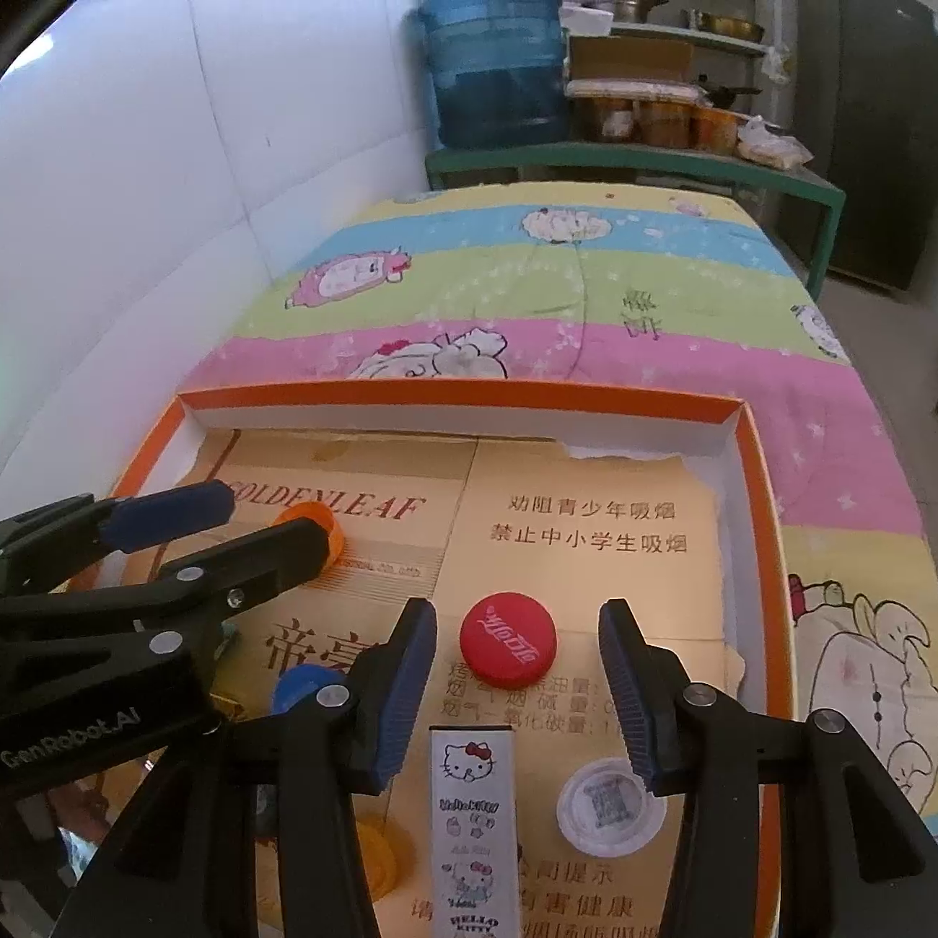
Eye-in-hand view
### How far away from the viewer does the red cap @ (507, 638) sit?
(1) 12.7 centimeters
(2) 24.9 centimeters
1

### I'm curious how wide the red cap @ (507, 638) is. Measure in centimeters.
3.0 centimeters

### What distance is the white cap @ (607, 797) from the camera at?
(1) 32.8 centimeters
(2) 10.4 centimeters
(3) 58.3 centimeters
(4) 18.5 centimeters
2

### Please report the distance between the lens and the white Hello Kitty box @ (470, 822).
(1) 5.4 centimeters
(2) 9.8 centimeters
2

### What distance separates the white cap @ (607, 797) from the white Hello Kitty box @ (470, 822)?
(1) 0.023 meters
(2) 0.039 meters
2

